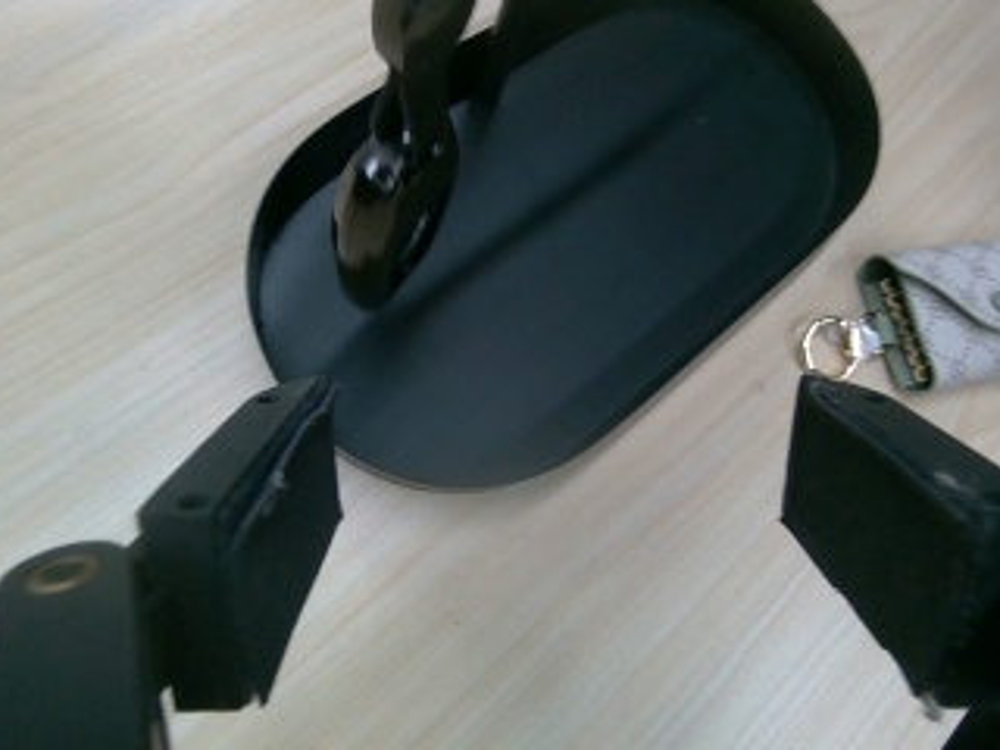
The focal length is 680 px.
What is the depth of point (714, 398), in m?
0.284
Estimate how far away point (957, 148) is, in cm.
34.7
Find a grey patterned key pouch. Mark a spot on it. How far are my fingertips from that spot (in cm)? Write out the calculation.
Where the fingertips would meet: at (555, 420), depth ~ 11.4 cm
Grey patterned key pouch: at (976, 304), depth ~ 28.9 cm
Forward = object depth - fingertip depth = 28.9 - 11.4 = 17.5 cm
Right of the fingertips ~ 19.6 cm
Down from the fingertips ~ -3.8 cm
Straight-line distance = sqrt(forward**2 + right**2 + down**2) = sqrt(17.5**2 + 19.6**2 + (-3.8)**2) = 26.5 cm
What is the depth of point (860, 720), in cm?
26.1
